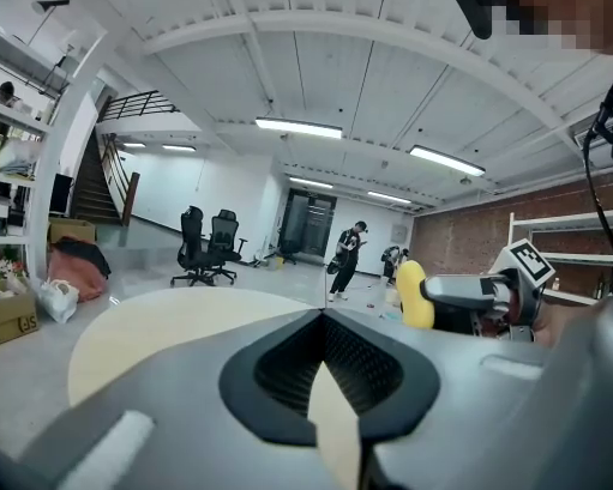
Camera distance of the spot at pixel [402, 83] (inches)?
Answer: Approx. 52.2 inches
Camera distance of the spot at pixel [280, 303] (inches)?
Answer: Approx. 38.2 inches
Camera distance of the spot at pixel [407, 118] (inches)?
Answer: Approx. 72.5 inches
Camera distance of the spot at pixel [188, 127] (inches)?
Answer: Approx. 122.3 inches
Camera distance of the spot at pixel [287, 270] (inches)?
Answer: Approx. 191.3 inches
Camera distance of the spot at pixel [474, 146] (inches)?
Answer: Approx. 71.7 inches
